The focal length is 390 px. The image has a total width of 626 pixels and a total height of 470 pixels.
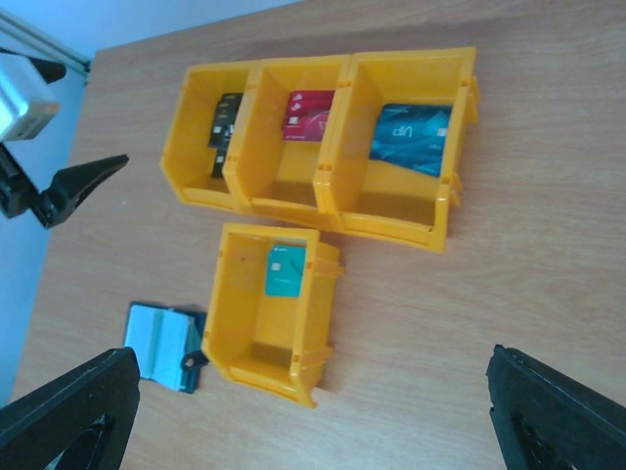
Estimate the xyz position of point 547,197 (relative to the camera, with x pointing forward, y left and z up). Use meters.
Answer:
(0.354, -0.220, 0.032)

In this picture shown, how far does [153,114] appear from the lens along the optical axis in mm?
650

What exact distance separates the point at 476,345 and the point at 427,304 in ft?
0.190

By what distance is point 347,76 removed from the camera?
0.387 metres

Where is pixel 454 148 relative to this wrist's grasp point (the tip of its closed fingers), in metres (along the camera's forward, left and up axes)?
(0.230, -0.122, 0.105)

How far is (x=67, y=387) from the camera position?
0.230 feet

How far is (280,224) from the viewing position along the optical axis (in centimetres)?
48.9

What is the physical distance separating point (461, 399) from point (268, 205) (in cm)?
28.0

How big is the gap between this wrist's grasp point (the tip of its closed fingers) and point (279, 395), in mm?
344

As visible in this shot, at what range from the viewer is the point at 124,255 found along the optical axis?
2.026 ft

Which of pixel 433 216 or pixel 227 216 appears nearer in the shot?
pixel 433 216

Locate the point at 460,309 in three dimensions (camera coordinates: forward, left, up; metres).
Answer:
(0.371, -0.145, -0.075)

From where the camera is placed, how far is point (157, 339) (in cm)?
53.6

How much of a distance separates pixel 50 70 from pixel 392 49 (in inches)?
14.06

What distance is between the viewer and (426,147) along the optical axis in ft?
1.337

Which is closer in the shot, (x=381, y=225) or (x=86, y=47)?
(x=381, y=225)

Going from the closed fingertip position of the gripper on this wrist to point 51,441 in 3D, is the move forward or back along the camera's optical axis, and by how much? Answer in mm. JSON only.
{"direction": "back", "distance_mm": 31}

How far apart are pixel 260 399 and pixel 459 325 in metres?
0.246

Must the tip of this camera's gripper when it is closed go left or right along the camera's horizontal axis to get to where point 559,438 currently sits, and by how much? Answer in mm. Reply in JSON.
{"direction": "right", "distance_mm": 44}

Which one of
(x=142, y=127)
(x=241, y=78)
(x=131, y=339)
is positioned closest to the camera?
(x=241, y=78)

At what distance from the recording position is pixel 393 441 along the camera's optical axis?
0.378m

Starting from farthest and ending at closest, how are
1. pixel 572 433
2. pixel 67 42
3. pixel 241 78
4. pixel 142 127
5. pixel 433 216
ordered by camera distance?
pixel 67 42
pixel 142 127
pixel 241 78
pixel 433 216
pixel 572 433

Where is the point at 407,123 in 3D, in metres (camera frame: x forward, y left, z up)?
(0.423, -0.107, 0.119)

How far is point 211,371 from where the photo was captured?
0.496 metres

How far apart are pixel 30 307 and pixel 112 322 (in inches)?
11.86

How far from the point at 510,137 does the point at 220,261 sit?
32.5 centimetres
